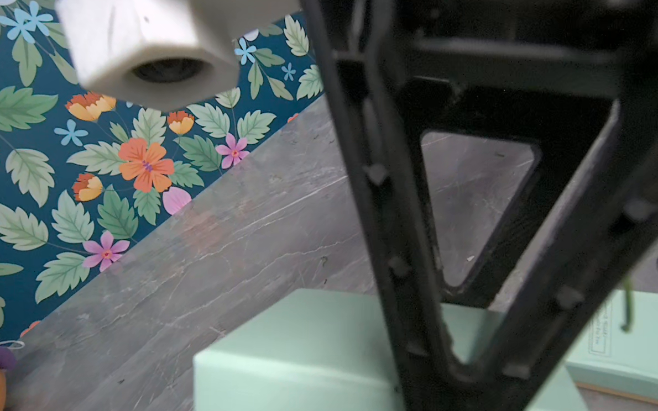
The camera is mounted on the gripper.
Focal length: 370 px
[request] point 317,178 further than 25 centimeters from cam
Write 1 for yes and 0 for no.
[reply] 1
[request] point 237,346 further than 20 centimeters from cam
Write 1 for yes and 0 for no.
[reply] 0
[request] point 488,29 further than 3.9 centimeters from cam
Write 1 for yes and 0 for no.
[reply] 1
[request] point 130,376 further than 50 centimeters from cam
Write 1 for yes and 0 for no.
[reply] 0
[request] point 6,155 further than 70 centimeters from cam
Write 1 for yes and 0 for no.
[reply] 0
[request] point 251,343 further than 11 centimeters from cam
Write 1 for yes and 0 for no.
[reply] 0
